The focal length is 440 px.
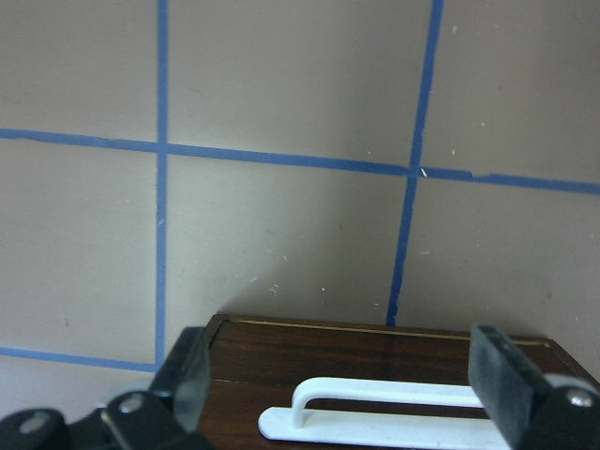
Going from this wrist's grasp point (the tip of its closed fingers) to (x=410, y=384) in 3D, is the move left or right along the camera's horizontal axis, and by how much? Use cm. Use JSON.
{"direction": "right", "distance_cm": 5.7}

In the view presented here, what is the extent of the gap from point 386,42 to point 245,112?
14.1cm

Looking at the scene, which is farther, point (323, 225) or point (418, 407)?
point (323, 225)

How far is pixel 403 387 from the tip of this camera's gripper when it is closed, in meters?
0.155

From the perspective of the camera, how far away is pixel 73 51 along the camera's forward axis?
15.84 inches

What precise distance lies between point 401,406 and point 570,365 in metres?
0.185

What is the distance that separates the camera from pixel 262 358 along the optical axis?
1.238ft

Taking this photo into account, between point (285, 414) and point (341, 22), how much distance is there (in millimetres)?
323

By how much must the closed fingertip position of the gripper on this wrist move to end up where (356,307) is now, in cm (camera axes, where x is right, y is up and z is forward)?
(3.8, -4.7, 28.8)

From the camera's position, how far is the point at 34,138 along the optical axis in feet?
1.389

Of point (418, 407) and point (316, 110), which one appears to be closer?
point (418, 407)

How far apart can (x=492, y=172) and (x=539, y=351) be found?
0.179 meters

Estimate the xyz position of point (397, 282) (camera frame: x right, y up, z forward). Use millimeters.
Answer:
(90, -59, 439)

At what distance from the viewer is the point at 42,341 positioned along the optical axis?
1.553 ft

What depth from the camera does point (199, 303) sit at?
45.4 cm

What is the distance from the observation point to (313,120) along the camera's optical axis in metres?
0.407

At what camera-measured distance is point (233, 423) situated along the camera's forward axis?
30.0 cm

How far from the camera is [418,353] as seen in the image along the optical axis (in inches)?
15.86

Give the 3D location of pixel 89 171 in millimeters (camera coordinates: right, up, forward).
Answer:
(-213, 52, 428)

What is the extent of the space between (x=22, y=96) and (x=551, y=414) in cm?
48.4

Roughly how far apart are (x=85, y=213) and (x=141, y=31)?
18.4 centimetres

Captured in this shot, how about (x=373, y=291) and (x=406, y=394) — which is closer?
(x=406, y=394)

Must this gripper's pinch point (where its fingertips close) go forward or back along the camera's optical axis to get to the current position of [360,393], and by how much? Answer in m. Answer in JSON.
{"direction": "forward", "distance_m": 0.120}

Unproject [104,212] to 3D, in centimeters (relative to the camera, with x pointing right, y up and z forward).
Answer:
(-20.3, 1.1, 43.7)

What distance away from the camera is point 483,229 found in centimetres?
42.2
